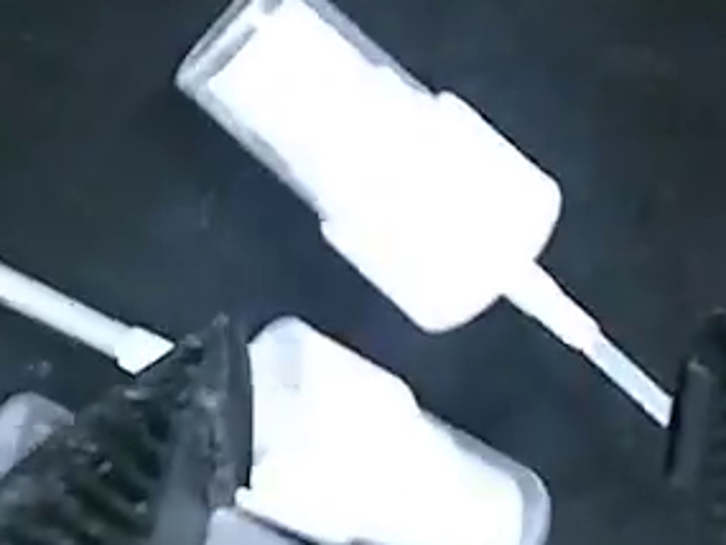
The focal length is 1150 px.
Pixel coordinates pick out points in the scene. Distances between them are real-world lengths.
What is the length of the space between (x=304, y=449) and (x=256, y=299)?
0.023 meters

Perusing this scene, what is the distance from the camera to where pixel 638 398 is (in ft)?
0.558

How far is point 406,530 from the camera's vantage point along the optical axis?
5.82 inches

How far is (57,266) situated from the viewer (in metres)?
0.144

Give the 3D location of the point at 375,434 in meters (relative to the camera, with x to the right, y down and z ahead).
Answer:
(0.002, 0.020, 0.141)

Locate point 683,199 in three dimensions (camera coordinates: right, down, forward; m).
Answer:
(0.045, -0.010, 0.161)

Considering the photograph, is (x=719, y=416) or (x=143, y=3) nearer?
(x=719, y=416)

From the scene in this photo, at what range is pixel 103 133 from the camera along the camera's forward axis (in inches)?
5.50

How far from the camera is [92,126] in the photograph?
13.9 cm

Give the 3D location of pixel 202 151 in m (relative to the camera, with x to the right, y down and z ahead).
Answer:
(-0.020, -0.015, 0.143)

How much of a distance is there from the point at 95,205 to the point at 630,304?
7.6 cm

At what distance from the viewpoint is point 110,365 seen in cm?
15.0

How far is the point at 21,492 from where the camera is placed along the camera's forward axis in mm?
104

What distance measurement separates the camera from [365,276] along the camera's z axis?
0.154 meters

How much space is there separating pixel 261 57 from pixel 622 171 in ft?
0.181

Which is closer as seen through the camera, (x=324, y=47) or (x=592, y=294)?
(x=324, y=47)

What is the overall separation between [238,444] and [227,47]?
4.5 cm

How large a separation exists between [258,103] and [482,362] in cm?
5.3

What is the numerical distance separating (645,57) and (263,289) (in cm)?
5.9

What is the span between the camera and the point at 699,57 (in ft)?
0.503

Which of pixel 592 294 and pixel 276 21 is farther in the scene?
pixel 592 294
